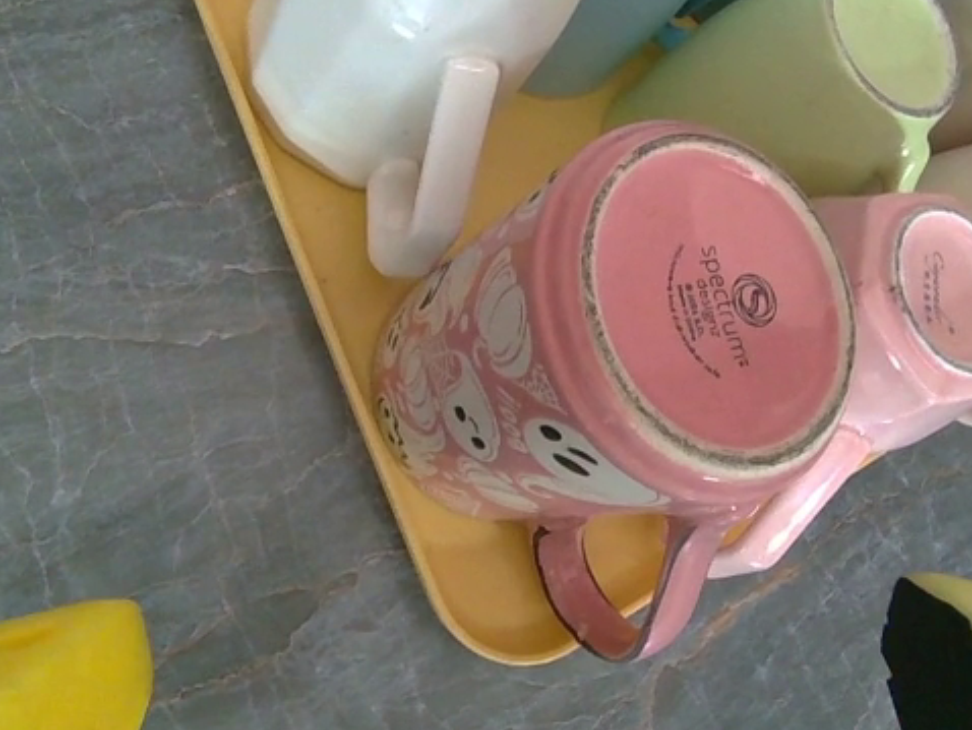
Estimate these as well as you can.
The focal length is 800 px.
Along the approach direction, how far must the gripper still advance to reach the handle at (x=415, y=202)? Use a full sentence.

The approach-axis offset between the TCP and the handle at (x=415, y=202) is 138 millimetres.

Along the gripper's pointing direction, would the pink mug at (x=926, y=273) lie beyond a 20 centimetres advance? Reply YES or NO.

NO

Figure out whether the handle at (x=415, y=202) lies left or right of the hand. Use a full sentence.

Relative to the gripper, the handle at (x=415, y=202) is on the left.

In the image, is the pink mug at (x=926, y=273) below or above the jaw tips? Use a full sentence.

In the image, the pink mug at (x=926, y=273) is above the jaw tips.

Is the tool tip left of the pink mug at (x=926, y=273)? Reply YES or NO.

YES

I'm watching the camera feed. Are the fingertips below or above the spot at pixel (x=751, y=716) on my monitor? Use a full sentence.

In the picture, the fingertips are above the spot at pixel (x=751, y=716).

